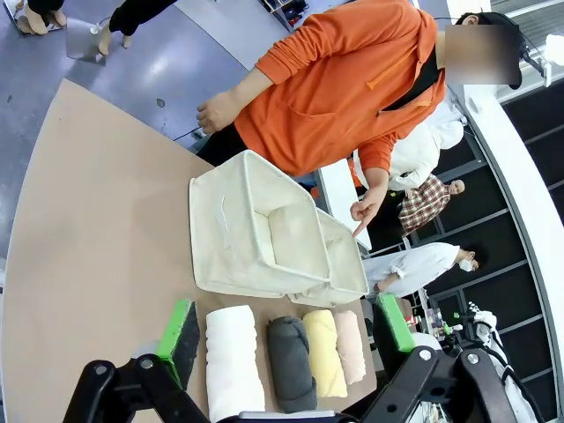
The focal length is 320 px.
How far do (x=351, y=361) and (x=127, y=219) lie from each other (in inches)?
27.80

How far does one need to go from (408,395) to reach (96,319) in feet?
1.239

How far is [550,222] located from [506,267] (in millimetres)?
800

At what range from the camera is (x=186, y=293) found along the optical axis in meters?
0.488

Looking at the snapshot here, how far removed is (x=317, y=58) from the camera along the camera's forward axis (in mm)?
648

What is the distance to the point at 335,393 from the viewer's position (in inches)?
25.93

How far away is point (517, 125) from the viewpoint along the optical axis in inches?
129.06

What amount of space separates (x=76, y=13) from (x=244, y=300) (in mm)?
1885

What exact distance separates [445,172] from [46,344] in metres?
4.487

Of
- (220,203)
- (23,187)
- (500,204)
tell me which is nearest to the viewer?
(23,187)

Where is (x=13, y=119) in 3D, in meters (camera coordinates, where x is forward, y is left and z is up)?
(0.913, 1.080, 0.393)

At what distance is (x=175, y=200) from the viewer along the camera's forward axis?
54.6 centimetres

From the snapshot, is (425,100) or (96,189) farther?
(425,100)

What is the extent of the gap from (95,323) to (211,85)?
2.423 m

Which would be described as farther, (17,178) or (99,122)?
(17,178)

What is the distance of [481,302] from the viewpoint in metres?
3.275

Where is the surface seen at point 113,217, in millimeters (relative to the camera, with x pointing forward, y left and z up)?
(415, 241, -1)

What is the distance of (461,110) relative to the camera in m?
3.658

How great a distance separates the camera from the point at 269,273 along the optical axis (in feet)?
1.679

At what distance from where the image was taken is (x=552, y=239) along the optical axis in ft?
9.092

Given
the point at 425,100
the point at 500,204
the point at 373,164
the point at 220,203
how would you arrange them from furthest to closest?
1. the point at 500,204
2. the point at 373,164
3. the point at 425,100
4. the point at 220,203

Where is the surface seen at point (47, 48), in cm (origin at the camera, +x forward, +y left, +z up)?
(110.1, 115.2, 83.1)

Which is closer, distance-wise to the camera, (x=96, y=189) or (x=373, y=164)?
(x=96, y=189)
